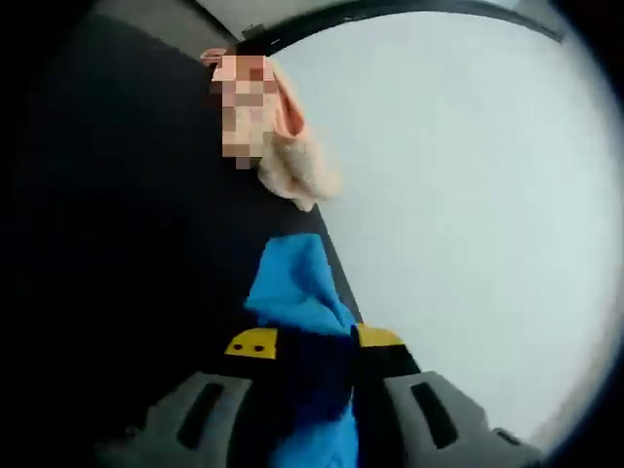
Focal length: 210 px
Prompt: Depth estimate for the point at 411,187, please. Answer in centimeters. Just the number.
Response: 31.6

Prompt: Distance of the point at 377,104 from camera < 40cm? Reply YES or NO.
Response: YES

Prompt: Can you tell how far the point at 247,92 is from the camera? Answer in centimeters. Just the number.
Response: 12.1

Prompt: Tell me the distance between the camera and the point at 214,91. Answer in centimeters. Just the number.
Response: 14.9

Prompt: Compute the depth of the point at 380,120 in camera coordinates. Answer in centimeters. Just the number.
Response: 31.1

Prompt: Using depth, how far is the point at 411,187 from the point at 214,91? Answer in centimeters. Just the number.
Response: 31.7

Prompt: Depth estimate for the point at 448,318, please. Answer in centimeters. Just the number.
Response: 32.2

